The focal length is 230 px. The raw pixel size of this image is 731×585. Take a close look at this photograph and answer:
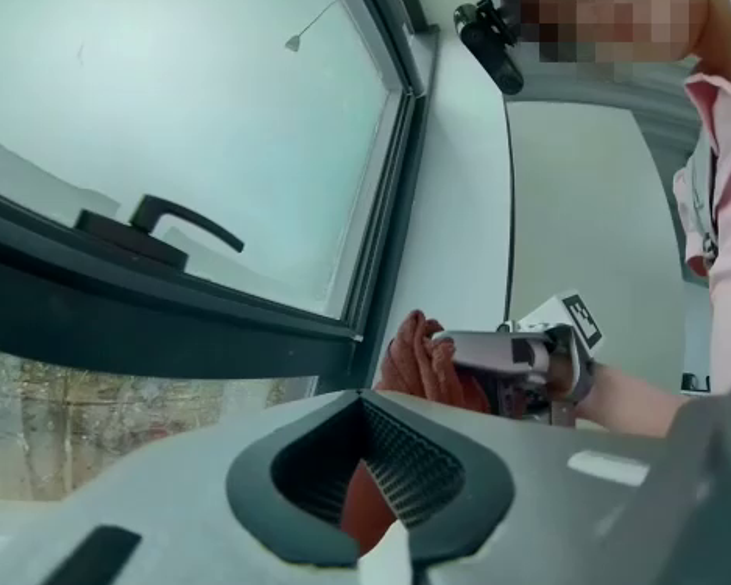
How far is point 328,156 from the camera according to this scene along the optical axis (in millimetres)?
443

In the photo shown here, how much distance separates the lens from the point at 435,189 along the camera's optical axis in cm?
58.7

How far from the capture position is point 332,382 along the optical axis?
0.52 m

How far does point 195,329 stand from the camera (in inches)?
8.16

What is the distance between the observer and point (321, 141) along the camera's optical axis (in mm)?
417

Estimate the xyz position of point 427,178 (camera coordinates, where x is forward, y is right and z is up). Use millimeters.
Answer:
(603, 176, 314)

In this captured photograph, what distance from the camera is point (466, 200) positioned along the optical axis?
1.789 ft

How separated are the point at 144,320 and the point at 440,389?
0.803 ft

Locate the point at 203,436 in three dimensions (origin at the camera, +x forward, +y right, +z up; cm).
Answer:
(6.5, -5.5, -5.0)

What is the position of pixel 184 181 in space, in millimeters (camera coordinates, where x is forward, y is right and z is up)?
(219, -214, 130)

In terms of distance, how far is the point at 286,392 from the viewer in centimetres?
54.4

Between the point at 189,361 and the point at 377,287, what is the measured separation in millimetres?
397

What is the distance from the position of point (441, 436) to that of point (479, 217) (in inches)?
22.17

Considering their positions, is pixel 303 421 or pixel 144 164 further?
pixel 144 164

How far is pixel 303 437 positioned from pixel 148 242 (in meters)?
0.23

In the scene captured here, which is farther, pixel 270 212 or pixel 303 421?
pixel 270 212

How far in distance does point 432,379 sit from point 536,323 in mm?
139

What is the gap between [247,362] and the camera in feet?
0.89

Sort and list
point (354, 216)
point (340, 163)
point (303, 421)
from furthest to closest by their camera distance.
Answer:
point (354, 216)
point (340, 163)
point (303, 421)

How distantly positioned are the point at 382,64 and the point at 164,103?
2.100 feet

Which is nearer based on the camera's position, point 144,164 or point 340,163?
point 144,164

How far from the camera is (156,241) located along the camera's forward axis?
0.588 feet

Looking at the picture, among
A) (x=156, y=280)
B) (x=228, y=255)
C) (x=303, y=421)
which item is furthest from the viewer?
(x=228, y=255)
